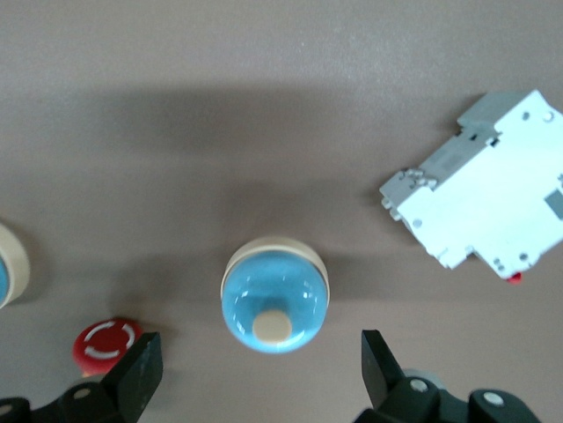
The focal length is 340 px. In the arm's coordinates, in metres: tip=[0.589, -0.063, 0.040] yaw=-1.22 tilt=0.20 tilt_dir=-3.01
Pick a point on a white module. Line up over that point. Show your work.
White module: at (484, 198)
Where the gripper would land: (262, 330)
Error right in the picture ≈ 0.101 m
Error up in the picture ≈ 0.065 m
Picture right, in the arm's axes = (cos(yaw), sin(yaw)) = (cos(-1.22), sin(-1.22)) = (0.344, -0.939)
Picture up, in the arm's axes = (-sin(yaw), cos(yaw)) = (0.939, 0.344)
Move = error right × picture right + error up × picture up = 0.101 × (0.344, -0.939) + 0.065 × (0.939, 0.344) = (0.096, -0.072) m
Goal = tip + move = (0.589, -0.063) + (0.096, -0.072) = (0.685, -0.135) m
Distance to move = √(0.096² + (-0.072)²) = 0.120 m
Lined up already (within 0.02 m)? 0.120 ≥ 0.02, so no
